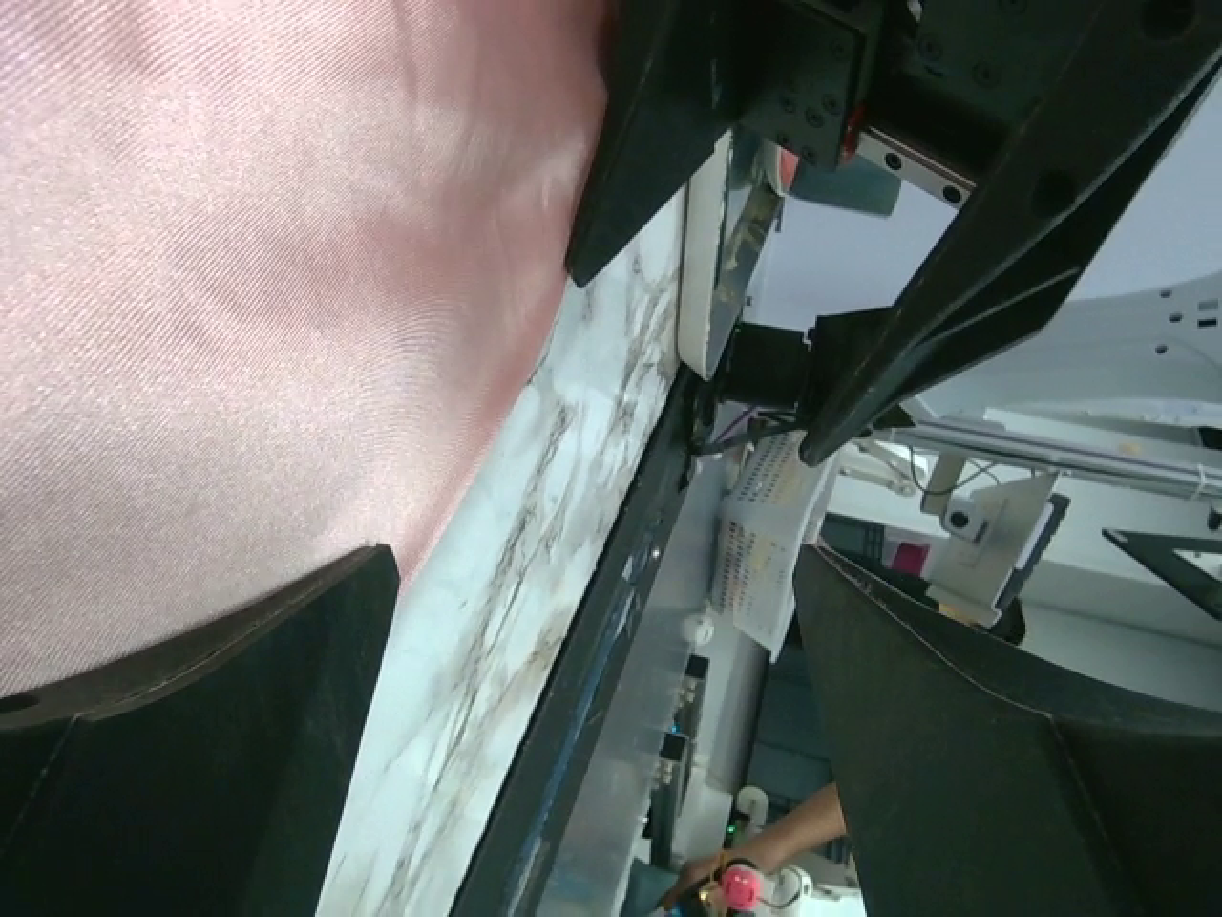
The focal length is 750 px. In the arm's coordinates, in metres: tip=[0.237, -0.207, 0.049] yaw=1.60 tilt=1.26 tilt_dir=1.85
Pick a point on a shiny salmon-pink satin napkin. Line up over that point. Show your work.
Shiny salmon-pink satin napkin: pixel (291, 211)
Going straight down, the gripper lands at: (396, 519)
Error right in the image ≈ -0.012 m
Error up in the image ≈ 0.069 m
Image right, in the arm's axes = (cos(yaw), sin(yaw)) = (cos(1.60), sin(1.60)) = (-0.029, 1.000)
Image up, in the arm's axes = (-sin(yaw), cos(yaw)) = (-1.000, -0.029)
Move = error right * image right + error up * image up = -0.012 * (-0.029, 1.000) + 0.069 * (-1.000, -0.029) = (-0.069, -0.014) m
Target = tip + move = (0.237, -0.207) + (-0.069, -0.014) = (0.168, -0.221) m
Length of the move = sqrt((-0.069)^2 + (-0.014)^2) = 0.070 m
Lined up to begin with (within 0.02 m)? 0.070 >= 0.02, so no
